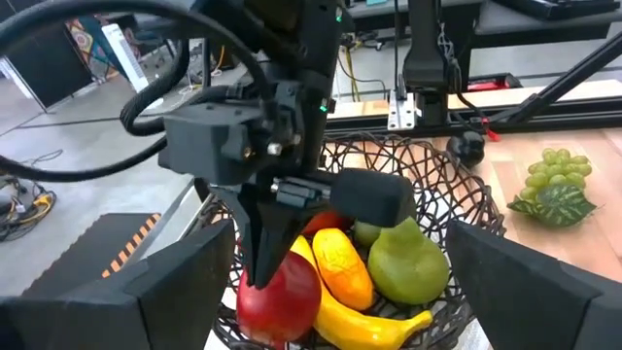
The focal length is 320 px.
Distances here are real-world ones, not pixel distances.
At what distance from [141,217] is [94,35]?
3553 millimetres

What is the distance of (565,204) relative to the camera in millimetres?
356

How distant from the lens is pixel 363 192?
16.6 centimetres

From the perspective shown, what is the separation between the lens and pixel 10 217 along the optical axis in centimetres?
229.8

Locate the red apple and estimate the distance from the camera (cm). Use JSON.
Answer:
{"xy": [280, 296], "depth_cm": 24.8}

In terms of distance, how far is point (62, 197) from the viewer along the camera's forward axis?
2.45m

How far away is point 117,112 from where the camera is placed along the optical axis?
3592 millimetres

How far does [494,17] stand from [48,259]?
8.299 ft

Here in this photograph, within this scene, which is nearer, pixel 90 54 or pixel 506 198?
pixel 506 198

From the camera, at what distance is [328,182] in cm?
19.5

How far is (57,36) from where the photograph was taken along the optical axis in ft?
12.98

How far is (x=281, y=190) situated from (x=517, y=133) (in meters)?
0.51

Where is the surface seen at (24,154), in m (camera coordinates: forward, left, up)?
(3.199, 2.969, 0.245)

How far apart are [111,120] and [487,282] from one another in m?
4.15

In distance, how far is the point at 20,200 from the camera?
244.0 cm

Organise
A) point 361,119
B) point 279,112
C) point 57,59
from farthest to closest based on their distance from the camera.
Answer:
point 57,59
point 361,119
point 279,112

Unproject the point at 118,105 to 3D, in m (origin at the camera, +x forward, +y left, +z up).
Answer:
(3.762, 2.359, 0.873)

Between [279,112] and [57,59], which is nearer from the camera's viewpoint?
[279,112]
